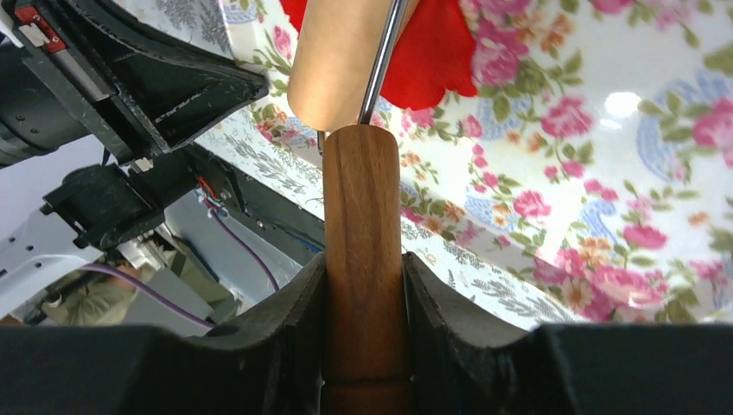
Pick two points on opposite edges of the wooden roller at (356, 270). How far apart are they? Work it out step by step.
Real size ≈ 2.4 cm
Edge pixels: (327, 270), (401, 270)
Size in the image = 401 - 327 = 74 px
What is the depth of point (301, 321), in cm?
8.0
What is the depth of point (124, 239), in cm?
41.5
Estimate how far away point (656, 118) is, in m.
0.14
